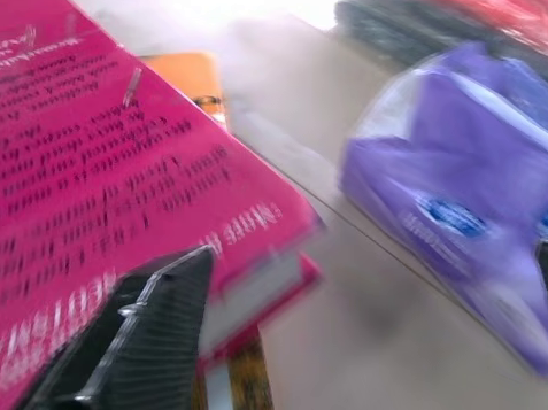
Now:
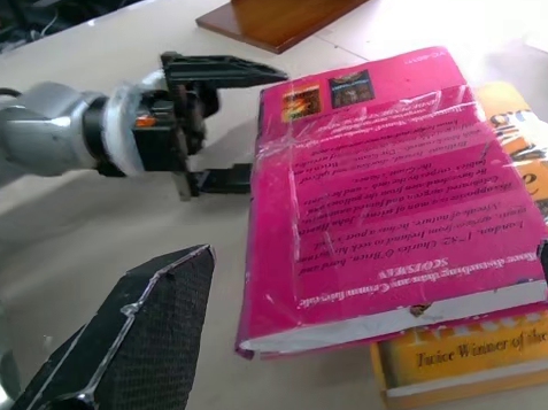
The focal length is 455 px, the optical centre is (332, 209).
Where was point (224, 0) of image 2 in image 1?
out of view
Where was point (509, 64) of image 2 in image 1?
[257, 37]
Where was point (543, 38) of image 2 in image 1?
[317, 9]
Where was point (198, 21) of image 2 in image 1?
out of view
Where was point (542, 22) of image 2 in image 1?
out of view
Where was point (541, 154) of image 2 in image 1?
hidden
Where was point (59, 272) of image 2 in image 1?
out of view
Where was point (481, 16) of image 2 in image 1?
out of view
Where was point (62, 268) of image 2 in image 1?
out of view
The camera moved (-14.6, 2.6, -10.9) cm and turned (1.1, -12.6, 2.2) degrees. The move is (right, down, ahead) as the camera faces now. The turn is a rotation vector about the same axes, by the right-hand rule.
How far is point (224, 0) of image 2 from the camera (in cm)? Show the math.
Same point in image 1: out of view, so can't triangulate
Estimated depth ~ 61.5 cm
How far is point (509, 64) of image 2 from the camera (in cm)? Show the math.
Same point in image 1: (257, 37)
Lens distortion: small
Corrected for the turn = (257, 37) rotated by (-1.1, 12.6, -2.2) degrees = (352, 50)
Disparity in x = 352 - 509 = -157 px
Pixels from centre = 352 - 332 = 20 px
Depth = (focal length * move right - pixels from centre * move ahead) / disparity = (455 * (-14.6) - 20 * (-10.9)) / (-157) = (-6643 - (-218)) / (-157) = -6425 / (-157) = 40.9 cm
